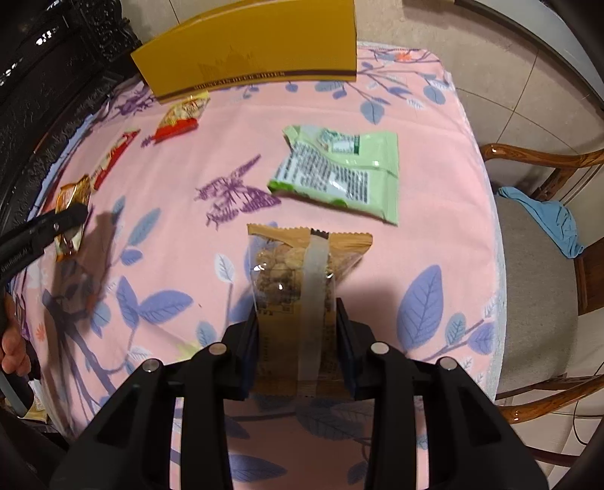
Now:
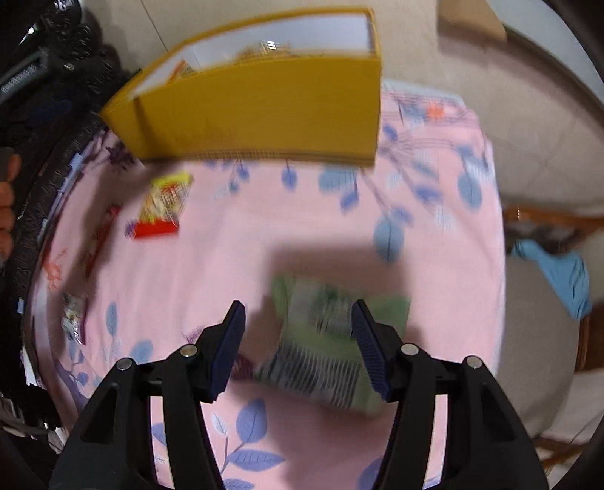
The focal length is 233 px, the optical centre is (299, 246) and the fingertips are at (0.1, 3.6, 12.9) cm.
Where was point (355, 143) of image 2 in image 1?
[340, 61]
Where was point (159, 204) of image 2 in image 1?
[181, 112]
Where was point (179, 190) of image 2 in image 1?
[198, 102]
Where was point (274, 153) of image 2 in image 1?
[279, 73]
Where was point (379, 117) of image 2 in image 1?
[356, 45]
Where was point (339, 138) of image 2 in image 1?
[329, 57]
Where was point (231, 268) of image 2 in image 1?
[247, 134]
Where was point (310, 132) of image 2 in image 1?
[308, 53]
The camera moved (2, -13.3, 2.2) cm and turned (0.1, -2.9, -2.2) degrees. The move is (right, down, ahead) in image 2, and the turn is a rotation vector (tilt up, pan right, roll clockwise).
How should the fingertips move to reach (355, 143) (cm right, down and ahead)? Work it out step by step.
Match in image 1: (340, 61)
Lens distortion: too large to triangulate
Depth ≈ 18.3 cm
Right of the camera ≈ 4.8 cm
Down from the camera ≈ -8.9 cm
Offset = (right, down, depth) - fingertips = (4.8, -8.9, 18.3) - (0.1, 3.6, 12.9) = (4.7, -12.5, 5.4) cm
Between the fingers? no
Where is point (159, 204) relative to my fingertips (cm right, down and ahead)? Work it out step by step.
Match in image 1: (181, 112)
Lens distortion: too large to triangulate
Depth ≈ 22.2 cm
Right of the camera ≈ -15.6 cm
Down from the camera ≈ -4.7 cm
Offset = (right, down, depth) - fingertips = (-15.6, -4.7, 22.2) - (0.1, 3.6, 12.9) = (-15.7, -8.3, 9.3) cm
Between the fingers? no
